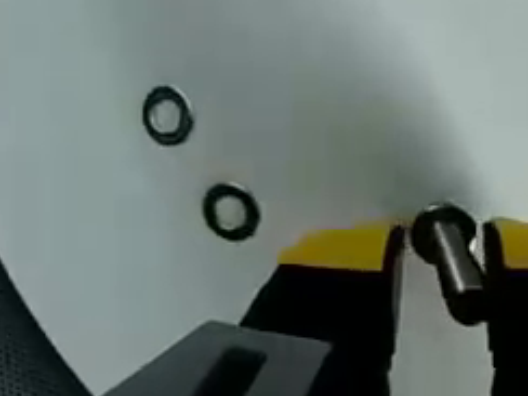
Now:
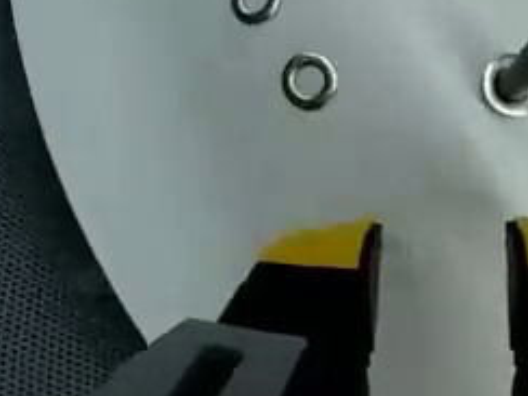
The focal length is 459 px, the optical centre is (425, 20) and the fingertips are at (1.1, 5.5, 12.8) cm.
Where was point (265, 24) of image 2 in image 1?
[179, 146]
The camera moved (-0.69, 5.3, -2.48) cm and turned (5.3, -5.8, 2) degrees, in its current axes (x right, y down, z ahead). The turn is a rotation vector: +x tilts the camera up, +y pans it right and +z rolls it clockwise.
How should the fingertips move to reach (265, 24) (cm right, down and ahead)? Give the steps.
Same point in image 1: (179, 146)
Lens distortion: too large to triangulate
Estimated depth ≈ 15.5 cm
Right of the camera ≈ -5.7 cm
Down from the camera ≈ 0.1 cm
From the fingertips = (right, down, depth) − fingertips = (-5.7, 0.1, 15.5) − (1.1, 5.5, 12.8) = (-6.8, -5.4, 2.7) cm
If I closed now, would that point be between the fingertips? no
